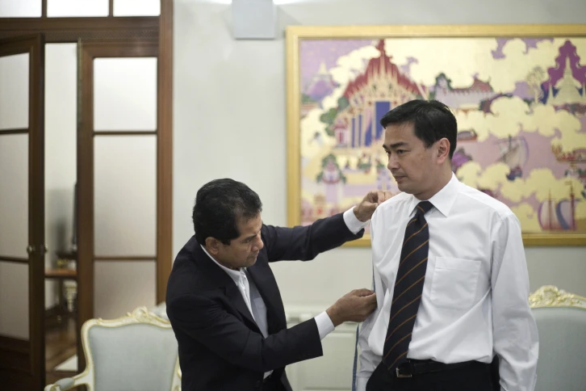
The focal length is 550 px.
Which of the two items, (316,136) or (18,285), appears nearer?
(316,136)

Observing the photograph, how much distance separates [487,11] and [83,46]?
2434mm

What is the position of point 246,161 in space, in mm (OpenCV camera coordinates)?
(-260, -187, 3077)

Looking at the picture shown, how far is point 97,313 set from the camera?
3606 mm

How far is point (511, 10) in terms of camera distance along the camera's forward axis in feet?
10.0

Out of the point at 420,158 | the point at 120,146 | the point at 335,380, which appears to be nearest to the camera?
the point at 420,158

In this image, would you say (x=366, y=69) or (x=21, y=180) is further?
(x=21, y=180)

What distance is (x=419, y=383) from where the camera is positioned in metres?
1.47

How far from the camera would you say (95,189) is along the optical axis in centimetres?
356

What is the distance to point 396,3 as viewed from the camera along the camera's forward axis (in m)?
3.05

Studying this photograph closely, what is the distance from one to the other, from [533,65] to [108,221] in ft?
8.86

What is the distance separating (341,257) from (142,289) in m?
1.33

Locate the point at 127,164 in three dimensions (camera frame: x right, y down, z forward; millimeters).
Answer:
(-1065, -199, 3526)

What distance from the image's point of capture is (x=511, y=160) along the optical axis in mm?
3017

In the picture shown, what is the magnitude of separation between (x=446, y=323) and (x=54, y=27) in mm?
3172

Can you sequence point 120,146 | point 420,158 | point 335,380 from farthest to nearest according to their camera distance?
point 120,146, point 335,380, point 420,158

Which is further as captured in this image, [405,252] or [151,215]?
[151,215]

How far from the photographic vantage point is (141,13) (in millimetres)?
3461

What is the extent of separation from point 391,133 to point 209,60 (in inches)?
69.9

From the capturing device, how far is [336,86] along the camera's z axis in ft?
9.93

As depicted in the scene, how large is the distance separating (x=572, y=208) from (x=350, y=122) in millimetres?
1300

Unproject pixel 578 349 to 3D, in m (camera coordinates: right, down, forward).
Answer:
(1.24, 0.67, 2.40)

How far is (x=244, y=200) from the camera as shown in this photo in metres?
1.60
